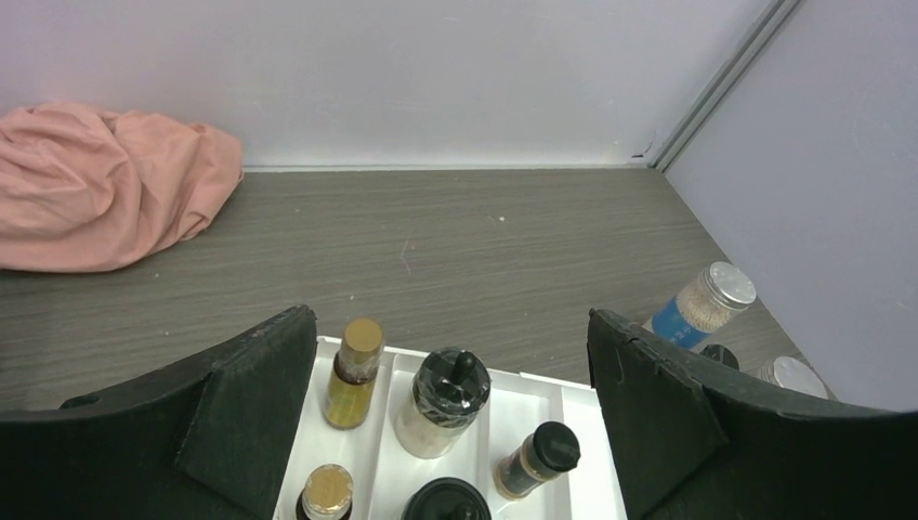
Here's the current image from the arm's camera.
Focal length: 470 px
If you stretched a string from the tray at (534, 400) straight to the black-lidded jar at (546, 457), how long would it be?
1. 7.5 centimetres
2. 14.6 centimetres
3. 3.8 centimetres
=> 2
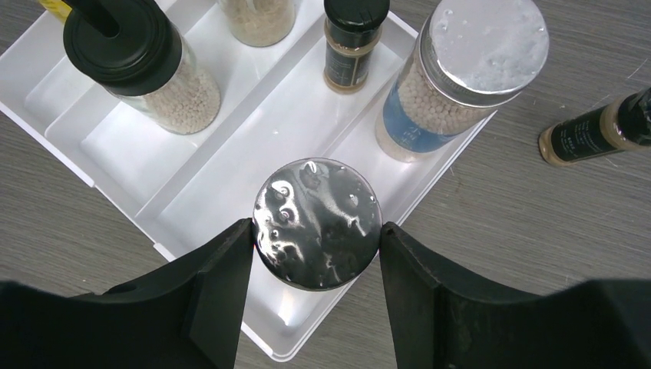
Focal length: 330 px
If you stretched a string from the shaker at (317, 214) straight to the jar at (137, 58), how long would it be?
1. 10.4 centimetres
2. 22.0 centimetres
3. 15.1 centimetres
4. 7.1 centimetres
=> 3
